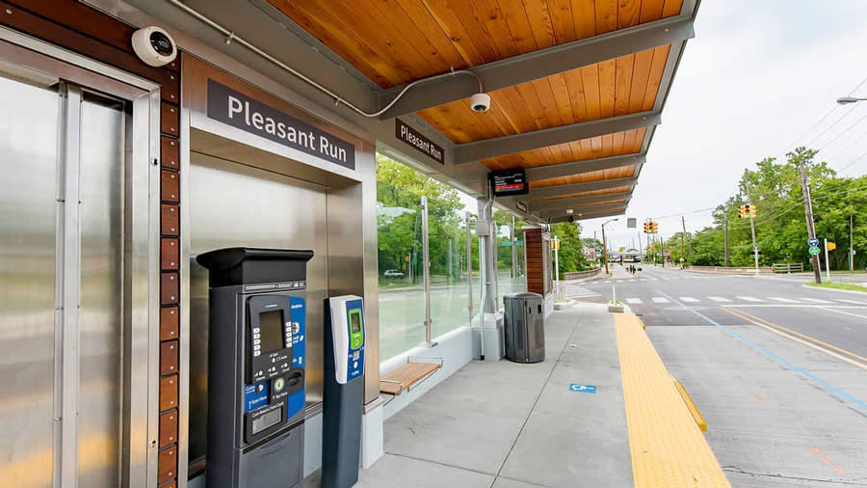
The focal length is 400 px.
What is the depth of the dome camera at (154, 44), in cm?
182.1
